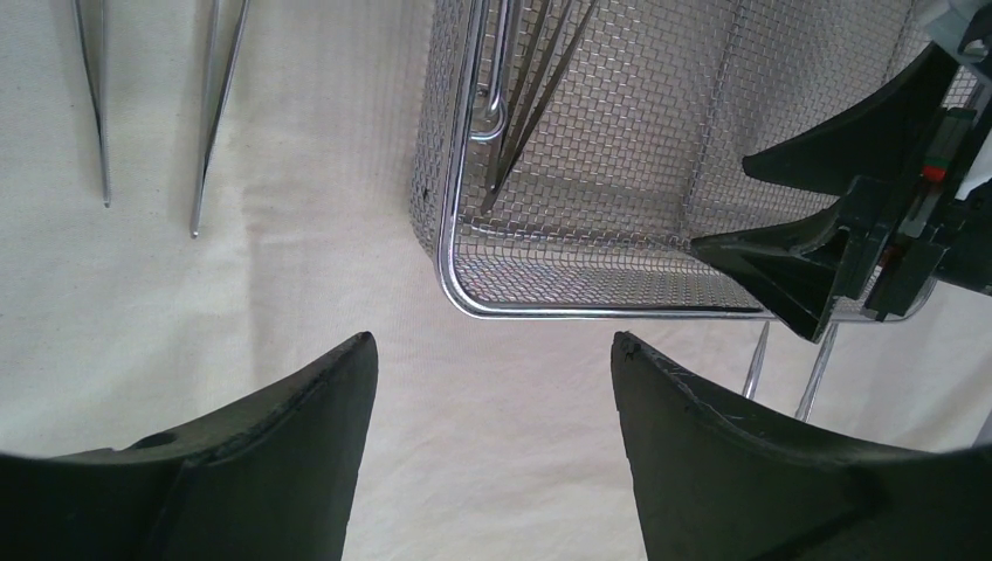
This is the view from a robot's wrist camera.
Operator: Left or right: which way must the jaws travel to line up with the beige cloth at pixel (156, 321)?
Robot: left
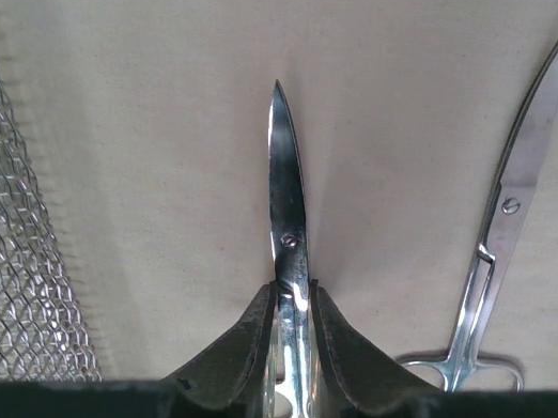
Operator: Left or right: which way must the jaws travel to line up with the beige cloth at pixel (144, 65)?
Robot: left
